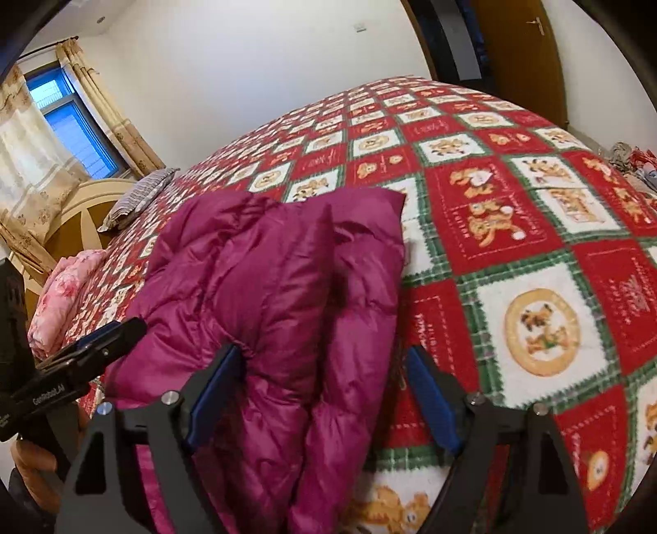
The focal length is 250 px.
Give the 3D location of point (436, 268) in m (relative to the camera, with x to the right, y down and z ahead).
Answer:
(0.074, -0.009, 0.151)

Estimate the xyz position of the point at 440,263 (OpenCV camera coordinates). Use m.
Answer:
(0.077, -0.012, 0.151)

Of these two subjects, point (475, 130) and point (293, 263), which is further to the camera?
point (475, 130)

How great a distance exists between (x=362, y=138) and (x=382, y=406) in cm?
37.7

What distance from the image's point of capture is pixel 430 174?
0.217 m

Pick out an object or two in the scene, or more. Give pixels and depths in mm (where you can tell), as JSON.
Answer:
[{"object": "jacket", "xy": [267, 308], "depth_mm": 103}, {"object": "pink floral cloth", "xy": [61, 296]}]

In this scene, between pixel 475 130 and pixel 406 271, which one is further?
pixel 475 130

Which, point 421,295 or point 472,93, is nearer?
point 421,295

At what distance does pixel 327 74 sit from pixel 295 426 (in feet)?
6.604

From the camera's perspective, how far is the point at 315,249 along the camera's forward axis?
0.353 ft

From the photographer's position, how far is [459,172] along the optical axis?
0.653 ft

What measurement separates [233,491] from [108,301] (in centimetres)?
56.2

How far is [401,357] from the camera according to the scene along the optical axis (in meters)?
0.126

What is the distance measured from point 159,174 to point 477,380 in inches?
66.08

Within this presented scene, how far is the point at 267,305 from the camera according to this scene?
10.4 cm

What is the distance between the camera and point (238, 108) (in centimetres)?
150.9

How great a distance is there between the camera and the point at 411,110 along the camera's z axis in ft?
1.239

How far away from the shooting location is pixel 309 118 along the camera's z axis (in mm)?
656
